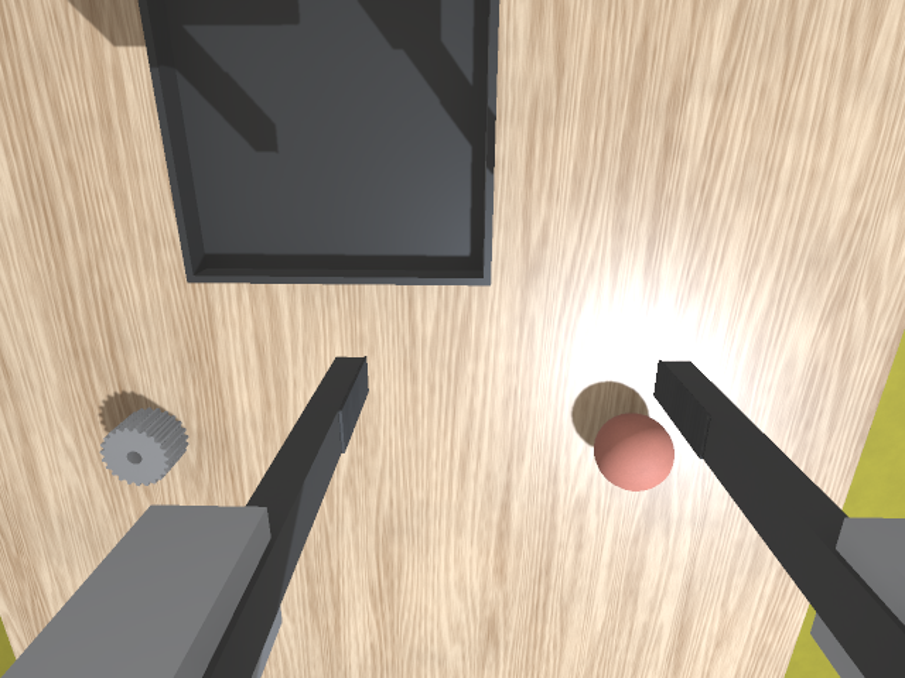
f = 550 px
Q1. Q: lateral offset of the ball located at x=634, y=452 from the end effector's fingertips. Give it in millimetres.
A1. Maybe 69mm right.

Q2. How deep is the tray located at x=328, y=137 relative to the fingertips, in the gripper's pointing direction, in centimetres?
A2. It's 11.6cm.

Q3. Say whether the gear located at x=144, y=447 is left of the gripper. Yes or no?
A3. Yes

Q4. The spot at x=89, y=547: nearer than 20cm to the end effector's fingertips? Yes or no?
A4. No

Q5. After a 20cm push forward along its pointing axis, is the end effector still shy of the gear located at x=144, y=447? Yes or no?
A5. No

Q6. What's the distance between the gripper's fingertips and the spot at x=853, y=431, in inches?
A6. 9.8in.

